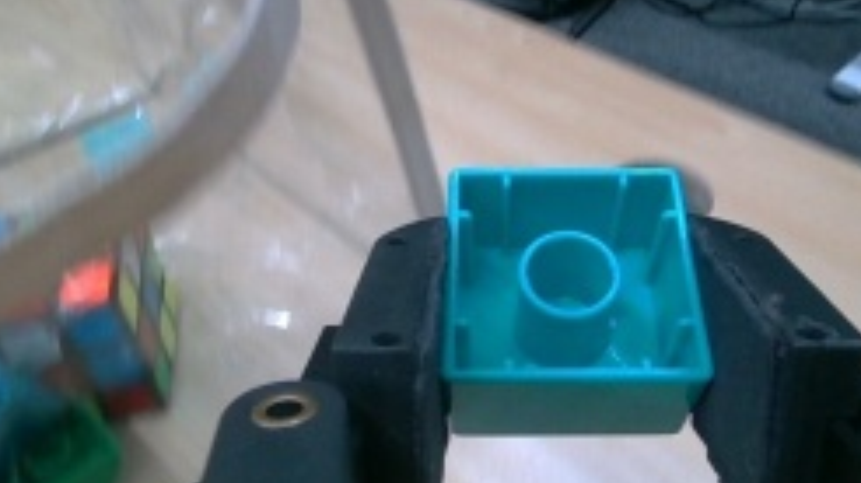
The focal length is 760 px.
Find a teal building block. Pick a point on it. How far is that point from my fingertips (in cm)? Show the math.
Where the fingertips would meet: pixel (564, 268), depth ≈ 11.2 cm
Teal building block: pixel (572, 320), depth ≈ 8.8 cm
Ahead = object depth - fingertip depth = 8.8 - 11.2 = -2.4 cm
Right of the fingertips ≈ -0.1 cm
Down from the fingertips ≈ 0.5 cm
Total distance = √(ahead² + right² + down²) = √((-2.4)² + (-0.1)² + 0.5²) = 2.5 cm
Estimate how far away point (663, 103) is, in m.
0.413
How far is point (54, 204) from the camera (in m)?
0.120
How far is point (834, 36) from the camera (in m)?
1.698
